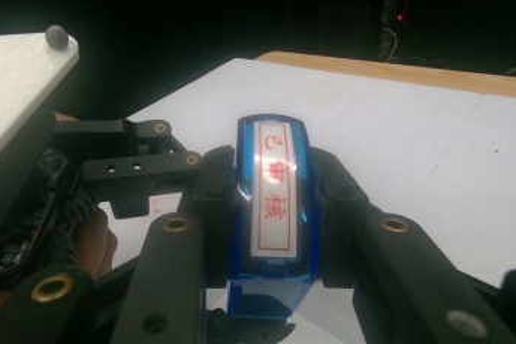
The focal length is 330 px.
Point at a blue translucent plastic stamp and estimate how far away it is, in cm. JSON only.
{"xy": [274, 249], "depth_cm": 8.1}
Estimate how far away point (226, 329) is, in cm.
10.4
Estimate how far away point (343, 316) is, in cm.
19.7
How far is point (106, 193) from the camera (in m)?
0.139
